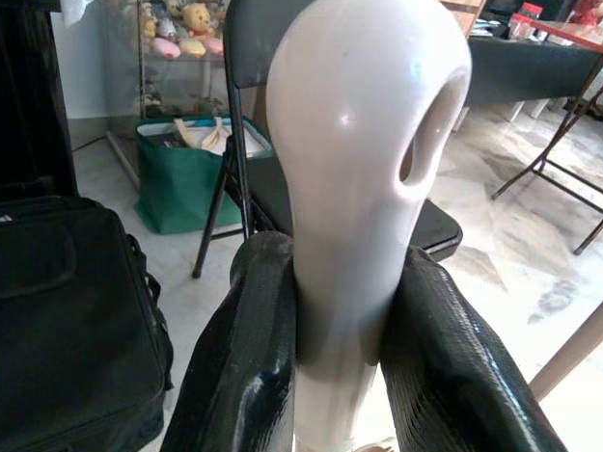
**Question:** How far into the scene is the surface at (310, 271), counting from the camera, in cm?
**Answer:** 6.9

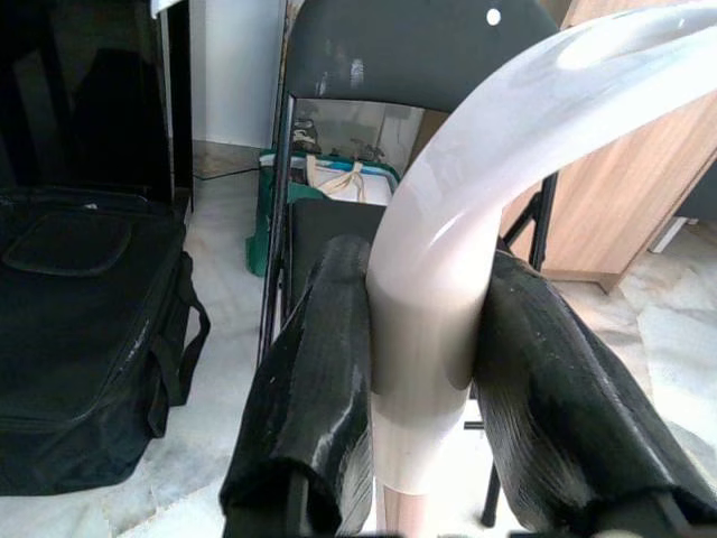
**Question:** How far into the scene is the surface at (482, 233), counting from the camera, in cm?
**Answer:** 6.4

